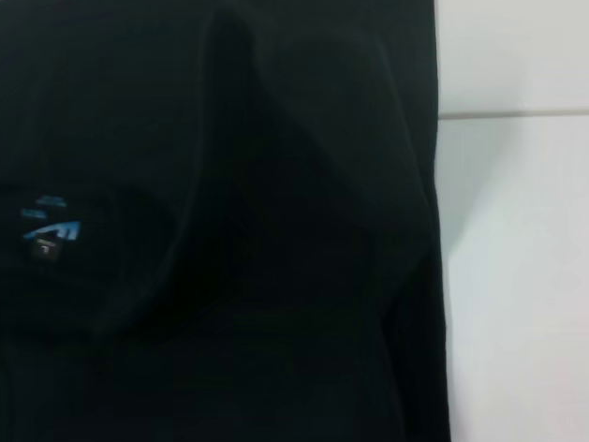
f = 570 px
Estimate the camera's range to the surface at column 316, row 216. about 30.3 cm
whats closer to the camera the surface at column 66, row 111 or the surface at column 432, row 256 the surface at column 432, row 256
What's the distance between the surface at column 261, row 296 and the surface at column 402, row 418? about 9.0 cm
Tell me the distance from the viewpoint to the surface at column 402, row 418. about 24.0 cm
